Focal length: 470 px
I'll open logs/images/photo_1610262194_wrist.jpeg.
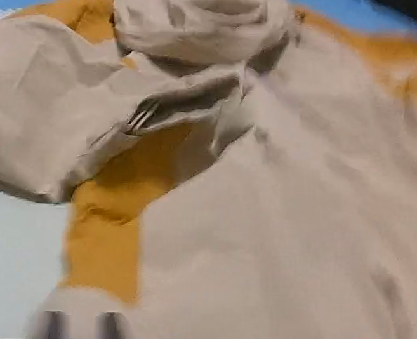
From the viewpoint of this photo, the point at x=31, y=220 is 0.32 m away.
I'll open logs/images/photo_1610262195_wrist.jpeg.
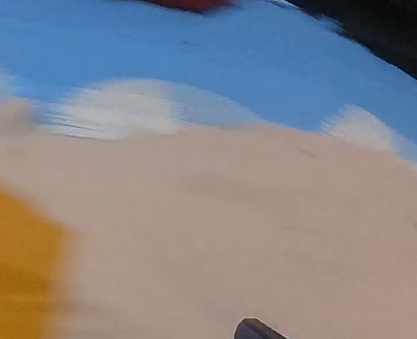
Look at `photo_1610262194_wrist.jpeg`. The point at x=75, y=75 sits 0.40 m from the camera.
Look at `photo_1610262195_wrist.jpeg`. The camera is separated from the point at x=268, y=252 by 0.38 m.
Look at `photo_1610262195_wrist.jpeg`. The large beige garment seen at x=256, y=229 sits 0.40 m from the camera.
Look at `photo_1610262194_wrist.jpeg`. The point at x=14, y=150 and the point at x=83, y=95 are 0.09 m apart.
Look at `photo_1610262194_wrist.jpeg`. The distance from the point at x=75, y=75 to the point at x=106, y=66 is 0.03 m.
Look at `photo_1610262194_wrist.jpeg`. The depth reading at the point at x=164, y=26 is 0.49 m.
